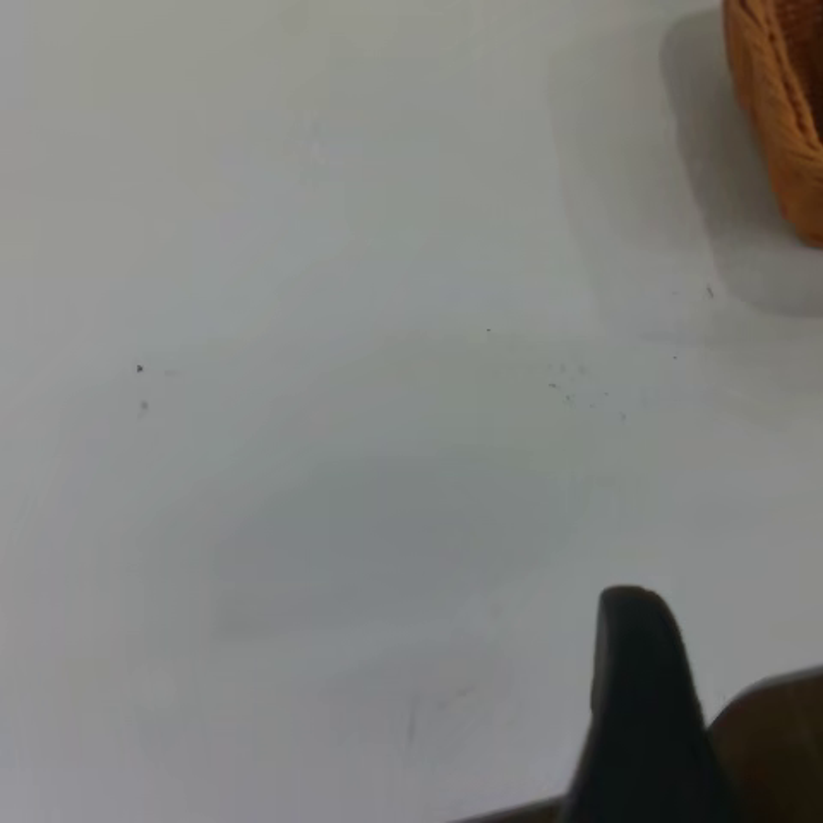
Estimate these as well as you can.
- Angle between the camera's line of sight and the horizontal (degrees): 62
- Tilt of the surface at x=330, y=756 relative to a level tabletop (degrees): 0
